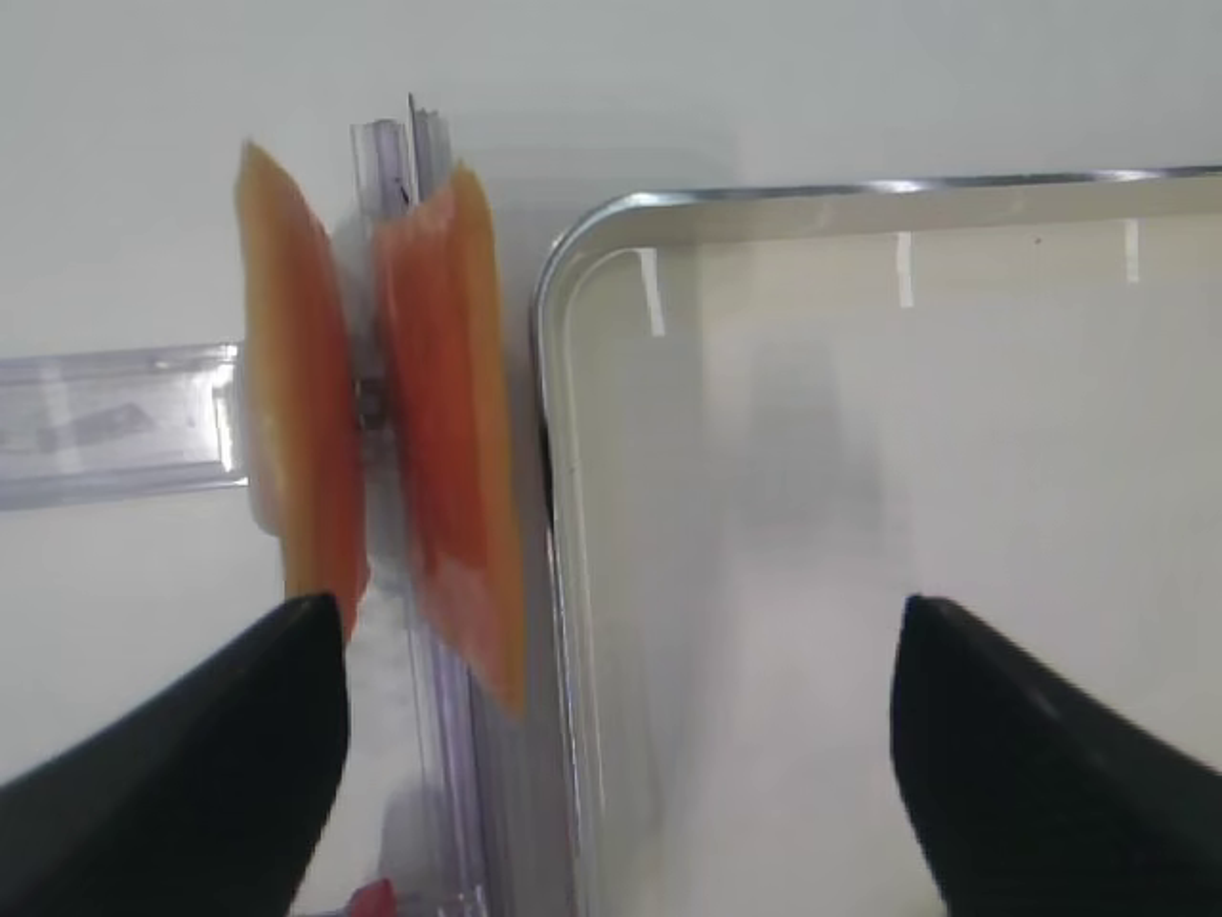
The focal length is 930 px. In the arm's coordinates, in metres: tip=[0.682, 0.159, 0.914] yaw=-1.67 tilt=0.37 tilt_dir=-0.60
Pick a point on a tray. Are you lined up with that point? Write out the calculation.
Tray: at (829, 402)
Spot straight below the gripper: (527, 500)
Error right in the image ≈ 0.085 m
Error up in the image ≈ 0.024 m
Image right, in the arm's axes = (cos(yaw), sin(yaw)) = (cos(-1.67), sin(-1.67)) = (-0.099, -0.995)
Image up, in the arm's axes = (-sin(yaw), cos(yaw)) = (0.995, -0.099)
Move = error right · image right + error up · image up = 0.085 · (-0.099, -0.995) + 0.024 · (0.995, -0.099) = (0.015, -0.087) m
New position = tip + move = (0.682, 0.159) + (0.015, -0.087) = (0.697, 0.072) m
Length of the move = √(0.015² + (-0.087)²) = 0.088 m
Lined up (within 0.02 m)? 0.088 ≥ 0.02, so no
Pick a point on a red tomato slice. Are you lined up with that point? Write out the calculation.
Red tomato slice: at (440, 291)
Spot straight below the gripper: (527, 500)
Error right in the image ≈ -0.021 m
Error up in the image ≈ 0.048 m
Image right, in the arm's axes = (cos(yaw), sin(yaw)) = (cos(-1.67), sin(-1.67)) = (-0.099, -0.995)
Image up, in the arm's axes = (-sin(yaw), cos(yaw)) = (0.995, -0.099)
Move = error right · image right + error up · image up = -0.021 · (-0.099, -0.995) + 0.048 · (0.995, -0.099) = (0.050, 0.016) m
New position = tip + move = (0.682, 0.159) + (0.050, 0.016) = (0.732, 0.175) m
Length of the move = √(0.050² + 0.016²) = 0.052 m
Lined up (within 0.02 m)? 0.052 ≥ 0.02, so no
